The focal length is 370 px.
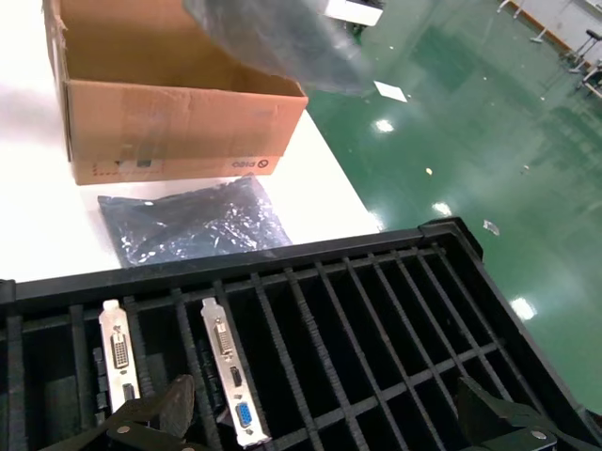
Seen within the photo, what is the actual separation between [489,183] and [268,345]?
264.0 cm

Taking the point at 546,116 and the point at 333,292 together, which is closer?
the point at 333,292

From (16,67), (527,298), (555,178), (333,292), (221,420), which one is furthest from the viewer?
(555,178)

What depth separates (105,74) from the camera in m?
0.628

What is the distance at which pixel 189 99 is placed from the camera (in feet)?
1.492

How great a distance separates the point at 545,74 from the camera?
4982mm

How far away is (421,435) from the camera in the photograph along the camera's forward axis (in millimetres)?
353

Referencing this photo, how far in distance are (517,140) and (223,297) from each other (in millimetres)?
3644

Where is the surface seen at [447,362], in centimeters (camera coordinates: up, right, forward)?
(-13.7, 14.7, 37.3)

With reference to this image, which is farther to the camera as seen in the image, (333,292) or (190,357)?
(333,292)

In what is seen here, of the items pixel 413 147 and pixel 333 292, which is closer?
pixel 333 292

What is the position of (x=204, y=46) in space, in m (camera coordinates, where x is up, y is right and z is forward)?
(0.324, -0.175, 0.653)

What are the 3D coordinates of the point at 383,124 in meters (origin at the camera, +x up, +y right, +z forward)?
(0.695, 0.539, 2.472)

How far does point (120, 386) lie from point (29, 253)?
0.882 ft

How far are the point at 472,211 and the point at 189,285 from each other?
225.6 centimetres

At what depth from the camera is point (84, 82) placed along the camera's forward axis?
38.7 centimetres

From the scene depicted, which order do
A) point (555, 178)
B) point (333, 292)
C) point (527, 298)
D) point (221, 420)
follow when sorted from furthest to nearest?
point (555, 178)
point (527, 298)
point (333, 292)
point (221, 420)

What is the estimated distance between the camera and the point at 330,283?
42.6cm

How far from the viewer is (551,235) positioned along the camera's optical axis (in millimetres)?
2513

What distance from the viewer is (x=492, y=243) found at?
7.092 ft

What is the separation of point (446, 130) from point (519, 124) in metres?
1.264

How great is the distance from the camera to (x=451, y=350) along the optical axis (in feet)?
1.261

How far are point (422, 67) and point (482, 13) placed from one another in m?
3.335
